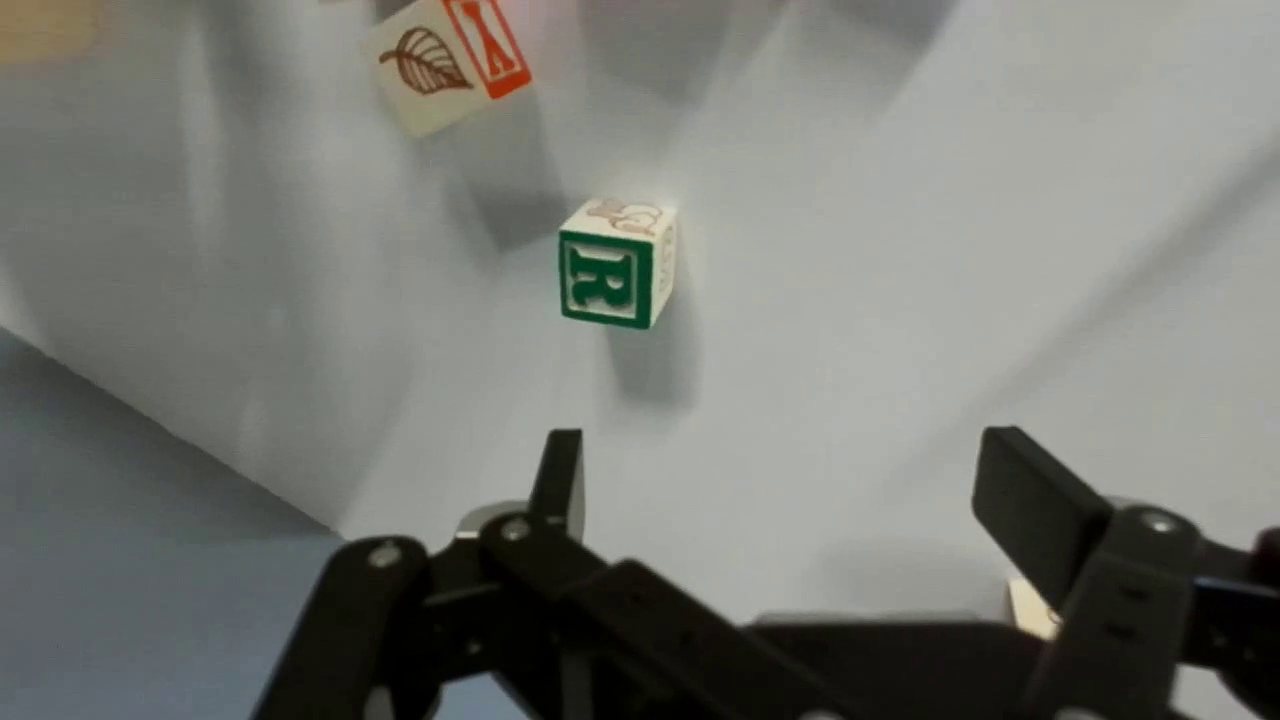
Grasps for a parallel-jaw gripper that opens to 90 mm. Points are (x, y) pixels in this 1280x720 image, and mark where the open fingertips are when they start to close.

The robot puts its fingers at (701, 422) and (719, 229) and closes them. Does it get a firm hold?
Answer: No

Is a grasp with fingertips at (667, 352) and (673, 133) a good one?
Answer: Yes

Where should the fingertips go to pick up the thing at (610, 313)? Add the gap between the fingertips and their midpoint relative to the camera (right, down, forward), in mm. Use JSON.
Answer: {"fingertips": [[551, 302], [716, 171]], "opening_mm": 78, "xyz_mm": [-7, -40, 242]}

